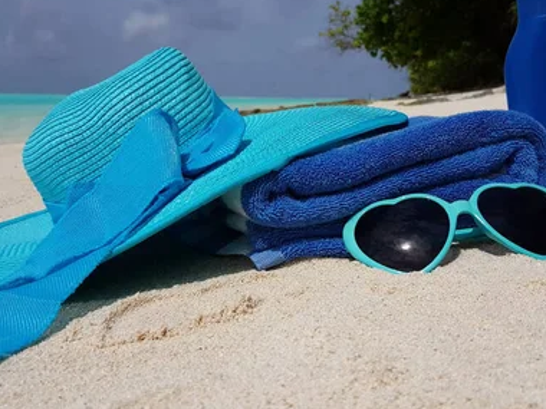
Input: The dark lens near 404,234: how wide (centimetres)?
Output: 6.0 cm
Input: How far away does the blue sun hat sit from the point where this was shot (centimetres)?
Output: 64.0 cm
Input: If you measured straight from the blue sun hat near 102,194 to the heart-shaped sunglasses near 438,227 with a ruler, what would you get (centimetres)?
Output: 23.0 cm
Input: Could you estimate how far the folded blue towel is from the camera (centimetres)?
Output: 62.8 cm
